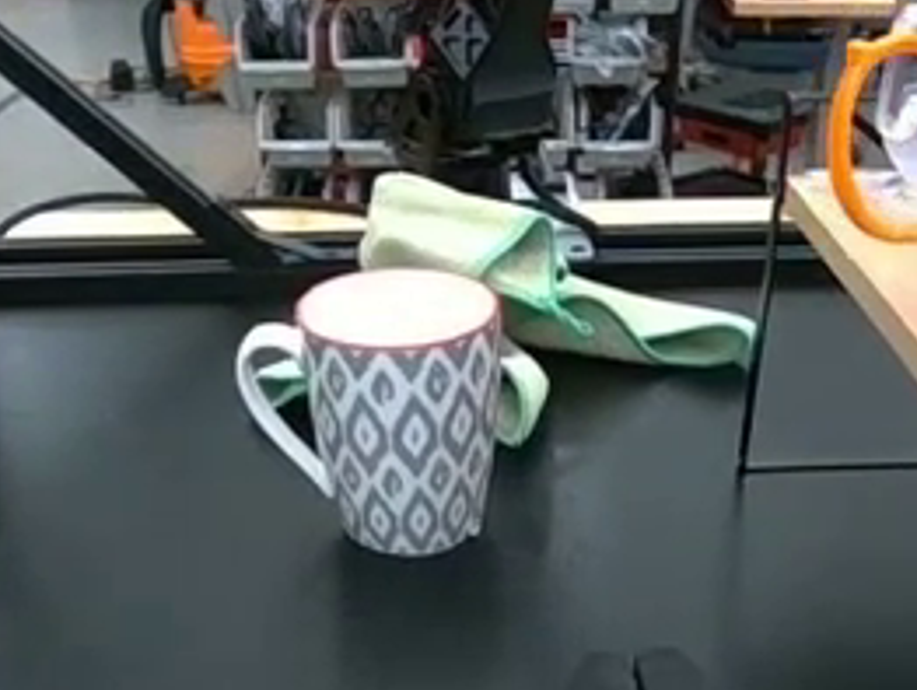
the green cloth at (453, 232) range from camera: 24.4 inches.
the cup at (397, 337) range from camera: 17.5 inches.
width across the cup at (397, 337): 4.4 inches.
